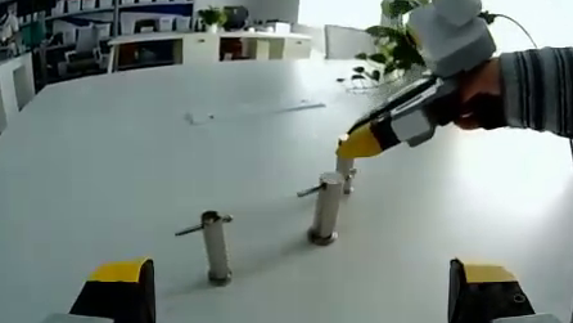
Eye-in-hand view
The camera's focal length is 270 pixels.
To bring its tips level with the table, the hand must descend seventy-six millimetres.
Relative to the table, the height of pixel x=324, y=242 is zero millimetres.
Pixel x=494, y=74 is one hundred sixty-eight millimetres above the table.
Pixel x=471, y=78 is one hundred fifty-nine millimetres above the table.
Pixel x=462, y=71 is one hundred sixty-two millimetres above the table.
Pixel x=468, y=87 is one hundred fifty millimetres above the table.
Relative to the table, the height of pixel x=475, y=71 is one hundred sixty-five millimetres.
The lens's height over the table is one hundred seventy-eight millimetres.
